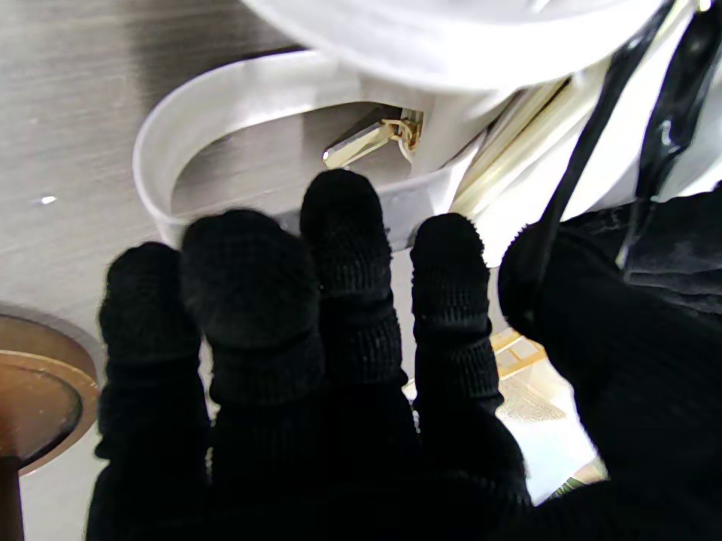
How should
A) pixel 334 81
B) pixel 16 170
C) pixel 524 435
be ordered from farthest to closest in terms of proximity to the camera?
pixel 524 435 → pixel 334 81 → pixel 16 170

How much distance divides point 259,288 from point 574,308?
0.175 ft

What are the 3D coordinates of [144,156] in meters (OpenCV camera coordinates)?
(-0.060, -0.031, 0.109)

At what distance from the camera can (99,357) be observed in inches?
6.94

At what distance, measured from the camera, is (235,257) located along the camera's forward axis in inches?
2.34

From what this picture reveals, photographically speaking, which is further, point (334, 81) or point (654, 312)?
point (334, 81)

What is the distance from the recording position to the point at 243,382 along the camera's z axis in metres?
0.07

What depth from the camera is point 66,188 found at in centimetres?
11.2

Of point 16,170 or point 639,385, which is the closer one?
point 639,385

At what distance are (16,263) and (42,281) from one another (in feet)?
0.04

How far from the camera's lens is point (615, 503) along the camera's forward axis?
0.166 ft

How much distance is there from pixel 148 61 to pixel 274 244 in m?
0.07

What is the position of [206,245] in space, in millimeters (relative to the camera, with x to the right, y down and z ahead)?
(-23, -4, 60)

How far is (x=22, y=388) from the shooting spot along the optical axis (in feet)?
0.49

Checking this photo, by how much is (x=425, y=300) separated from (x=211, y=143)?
0.08m

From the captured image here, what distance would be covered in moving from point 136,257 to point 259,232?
3.4 centimetres

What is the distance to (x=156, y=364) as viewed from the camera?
0.274ft

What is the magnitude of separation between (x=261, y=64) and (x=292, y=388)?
0.297ft

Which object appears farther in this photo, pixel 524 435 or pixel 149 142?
pixel 524 435

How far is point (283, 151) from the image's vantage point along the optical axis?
0.474ft

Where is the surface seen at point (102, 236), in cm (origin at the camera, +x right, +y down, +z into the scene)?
(-8.6, -1.1, 13.1)

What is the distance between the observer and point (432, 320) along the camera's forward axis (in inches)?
4.14

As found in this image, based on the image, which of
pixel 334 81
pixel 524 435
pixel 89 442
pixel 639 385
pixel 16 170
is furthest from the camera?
pixel 524 435
